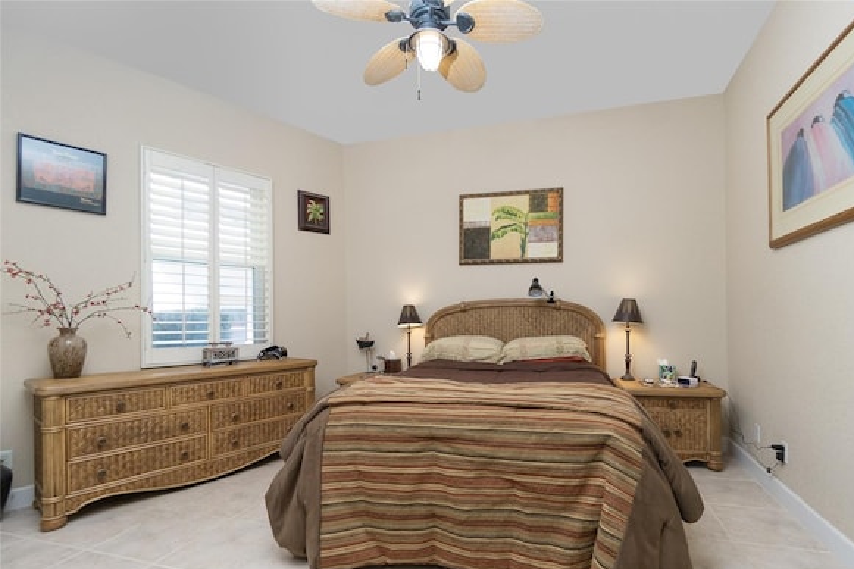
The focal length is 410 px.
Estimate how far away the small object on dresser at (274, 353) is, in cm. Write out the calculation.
Edge pixels: (258, 353), (287, 352)
True span ~ 24.9 cm
Span in the image = sqrt((287 - 258)**2 + (353 - 352)**2) = 29 px
Depth = focal length * true span / span in the image = 410 * 24.9 / 29 = 352.0 cm
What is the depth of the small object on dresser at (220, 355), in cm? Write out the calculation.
Edge pixels: (202, 354), (238, 352)
True span ~ 28.0 cm
Span in the image = sqrt((238 - 202)**2 + (354 - 352)**2) = 36 px
Depth = focal length * true span / span in the image = 410 * 28.0 / 36 = 318.9 cm
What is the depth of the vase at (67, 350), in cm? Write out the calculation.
Edge pixels: (67, 328), (67, 378)
True span ~ 30.0 cm
Span in the image = 378 - 328 = 50 px
Depth = focal length * true span / span in the image = 410 * 30.0 / 50 = 246.0 cm
